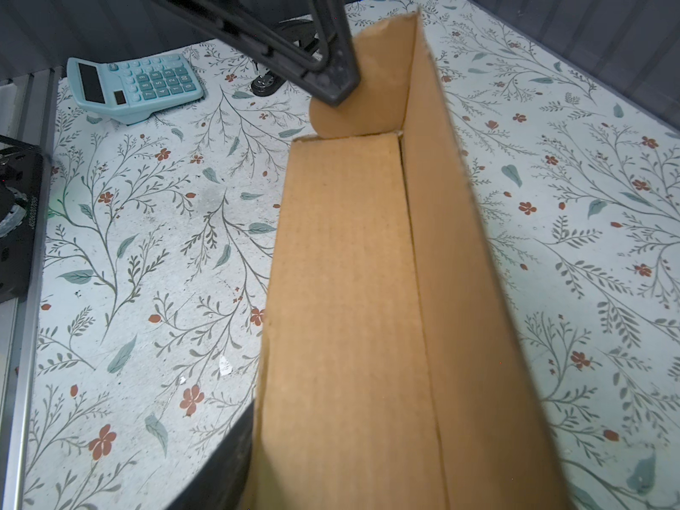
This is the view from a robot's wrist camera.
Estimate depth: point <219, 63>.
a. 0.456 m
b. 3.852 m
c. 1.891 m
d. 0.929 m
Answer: a
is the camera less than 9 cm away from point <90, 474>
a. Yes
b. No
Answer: b
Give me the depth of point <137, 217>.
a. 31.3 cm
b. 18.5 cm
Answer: a
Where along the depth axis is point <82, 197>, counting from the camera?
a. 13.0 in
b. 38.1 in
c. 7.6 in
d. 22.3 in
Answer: a
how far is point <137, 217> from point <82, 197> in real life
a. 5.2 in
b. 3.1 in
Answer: b
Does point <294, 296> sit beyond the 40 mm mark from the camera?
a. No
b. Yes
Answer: b
